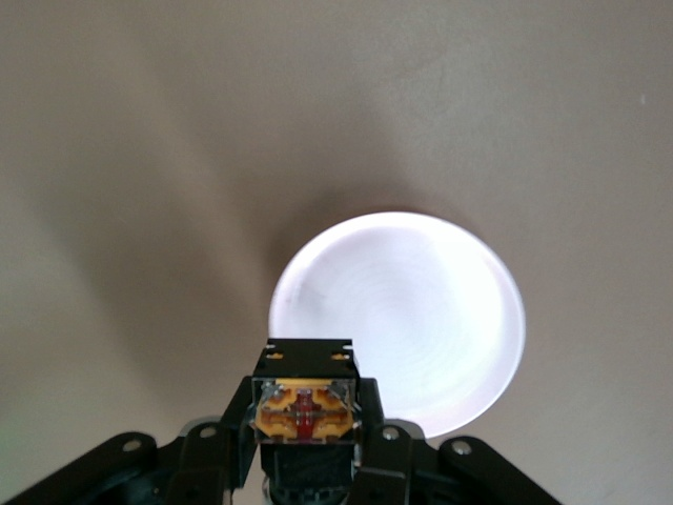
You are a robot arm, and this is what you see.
The range from the camera to the surface at <645, 259> is 283 millimeters.
From the viewpoint of this photo, the surface at <457, 213> is 288 millimeters away.
The straight-line distance between the surface at <109, 351> and the surface at <546, 67> is 401 millimeters.
The camera's distance to the surface at <109, 351> comes out to 352 millimeters.
Judging by eye, the surface at <546, 67> is 257 millimeters from the camera.
Checking the surface at <643, 48> against the surface at <70, 101>, the one with less depth is the surface at <643, 48>.
The distance between the lens and the surface at <130, 354> is 350 millimeters.
